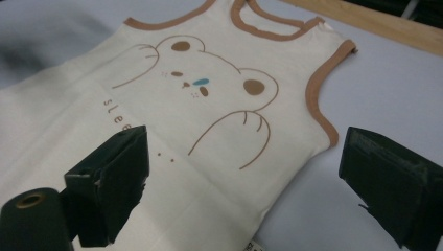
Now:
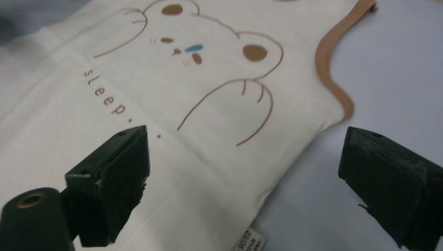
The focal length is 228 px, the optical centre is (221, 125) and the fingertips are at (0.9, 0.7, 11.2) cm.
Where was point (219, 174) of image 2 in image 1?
[225, 194]
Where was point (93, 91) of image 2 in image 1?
[113, 119]
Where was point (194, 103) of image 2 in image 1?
[203, 131]
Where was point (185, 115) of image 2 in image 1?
[195, 142]
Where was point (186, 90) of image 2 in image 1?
[195, 119]
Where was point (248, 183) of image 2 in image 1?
[250, 202]
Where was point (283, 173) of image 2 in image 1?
[280, 193]
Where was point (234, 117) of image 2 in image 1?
[237, 144]
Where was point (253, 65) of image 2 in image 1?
[252, 98]
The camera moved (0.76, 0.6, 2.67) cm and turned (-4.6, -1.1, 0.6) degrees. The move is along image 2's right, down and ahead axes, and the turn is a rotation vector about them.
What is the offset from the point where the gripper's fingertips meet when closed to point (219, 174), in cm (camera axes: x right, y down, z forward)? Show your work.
Same point in image 1: (225, 194)
Lens distortion: small
With the camera's turn undone = (225, 194) rotated by (4.6, 1.1, -0.6) degrees = (230, 174)
Disparity in x = 230 - 219 = 11 px
Pixels from centre = 230 - 221 = 9 px
Depth = (focal length * move right - pixels from centre * move ahead) / disparity = (228 * 0.76 - 9 * 2.67) / 11 = (173.28 - 24.03) / 11 = 149.25 / 11 = 13.6 cm
Right of the camera = (x - centre x) * depth / focal length = (219 - 221) * 13.6 / 228 = -0.1 cm
Down from the camera = (y - centre y) * depth / focal length = (174 - 125) * 13.6 / 228 = 2.9 cm
From the fingertips = (right, down, depth) - fingertips = (-0.1, 2.9, 13.6) - (0.9, 0.7, 11.2) = (-1.0, 2.2, 2.4) cm
Is that point where the fingertips would close? no
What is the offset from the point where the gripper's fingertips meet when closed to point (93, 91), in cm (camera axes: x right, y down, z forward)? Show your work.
Same point in image 1: (113, 119)
Lens distortion: small
With the camera's turn undone = (113, 119) rotated by (4.6, 1.1, -0.6) degrees = (118, 102)
Disparity in x = 118 - 93 = 25 px
Pixels from centre = 118 - 221 = -103 px
Depth = (focal length * move right - pixels from centre * move ahead) / disparity = (228 * 0.76 - (-103) * 2.67) / 25 = (173.28 - (-275.01)) / 25 = 448.29 / 25 = 17.9 cm
Right of the camera = (x - centre x) * depth / focal length = (93 - 221) * 17.9 / 228 = -10.0 cm
Down from the camera = (y - centre y) * depth / focal length = (91 - 125) * 17.9 / 228 = -2.7 cm
From the fingertips = (right, down, depth) - fingertips = (-10.0, -2.7, 17.9) - (0.9, 0.7, 11.2) = (-10.9, -3.4, 6.7) cm
Is that point where the fingertips would close? no
